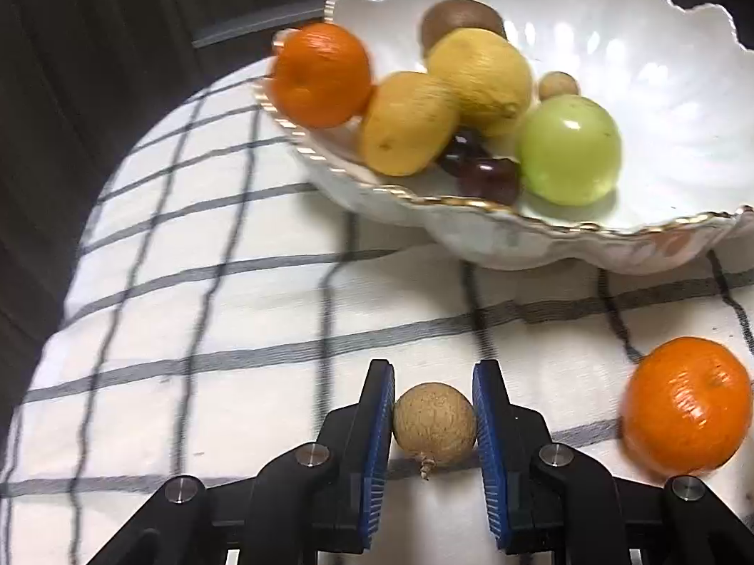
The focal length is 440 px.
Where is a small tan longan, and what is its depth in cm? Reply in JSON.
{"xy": [436, 425], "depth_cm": 10.1}
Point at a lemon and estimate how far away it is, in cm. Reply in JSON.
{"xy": [487, 72], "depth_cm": 19.1}
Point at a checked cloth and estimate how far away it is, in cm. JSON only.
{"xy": [230, 306], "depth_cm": 18.0}
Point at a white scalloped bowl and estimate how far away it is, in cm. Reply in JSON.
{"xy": [717, 132], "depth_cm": 20.7}
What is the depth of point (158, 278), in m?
0.195
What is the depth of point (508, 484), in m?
0.071
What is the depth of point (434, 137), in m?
0.172
